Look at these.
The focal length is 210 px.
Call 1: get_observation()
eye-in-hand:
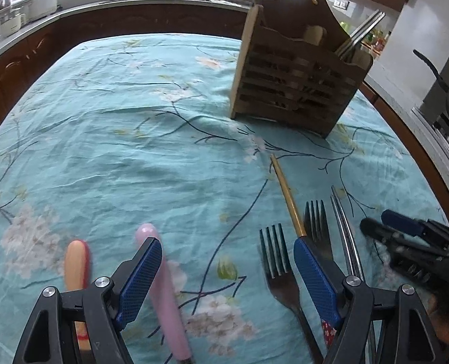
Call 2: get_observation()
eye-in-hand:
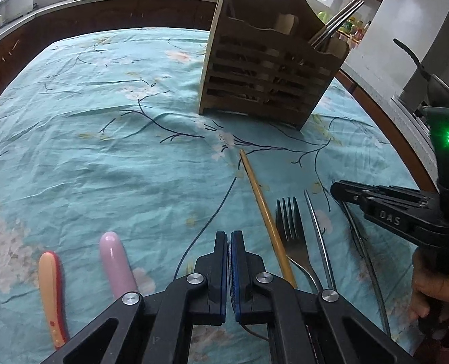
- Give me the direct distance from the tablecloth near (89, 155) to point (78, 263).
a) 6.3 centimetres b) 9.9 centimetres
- b)
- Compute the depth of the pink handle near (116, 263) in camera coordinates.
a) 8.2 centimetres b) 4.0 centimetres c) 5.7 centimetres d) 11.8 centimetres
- d)
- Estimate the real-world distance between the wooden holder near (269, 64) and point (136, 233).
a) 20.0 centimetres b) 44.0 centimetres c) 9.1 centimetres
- a)
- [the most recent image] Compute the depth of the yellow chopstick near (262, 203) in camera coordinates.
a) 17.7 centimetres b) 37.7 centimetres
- a)
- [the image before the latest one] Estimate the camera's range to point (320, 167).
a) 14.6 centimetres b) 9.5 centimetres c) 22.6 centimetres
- c)
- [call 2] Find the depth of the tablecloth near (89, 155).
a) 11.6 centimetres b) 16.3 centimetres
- b)
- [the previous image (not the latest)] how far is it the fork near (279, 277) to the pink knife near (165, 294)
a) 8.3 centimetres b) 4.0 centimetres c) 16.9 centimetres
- a)
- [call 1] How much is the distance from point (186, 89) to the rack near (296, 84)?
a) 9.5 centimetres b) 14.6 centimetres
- b)
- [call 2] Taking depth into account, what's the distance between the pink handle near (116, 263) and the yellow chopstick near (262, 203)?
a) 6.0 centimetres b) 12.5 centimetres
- b)
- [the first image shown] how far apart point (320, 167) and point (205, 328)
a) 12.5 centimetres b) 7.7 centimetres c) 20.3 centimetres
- c)
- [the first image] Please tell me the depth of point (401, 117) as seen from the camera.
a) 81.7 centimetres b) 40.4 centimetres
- b)
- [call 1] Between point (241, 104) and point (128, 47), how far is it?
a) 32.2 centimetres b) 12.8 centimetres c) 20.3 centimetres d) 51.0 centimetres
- a)
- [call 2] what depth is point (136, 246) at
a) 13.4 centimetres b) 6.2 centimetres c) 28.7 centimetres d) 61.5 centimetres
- a)
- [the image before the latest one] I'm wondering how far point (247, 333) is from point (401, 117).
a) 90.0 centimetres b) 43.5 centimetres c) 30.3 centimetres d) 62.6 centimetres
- d)
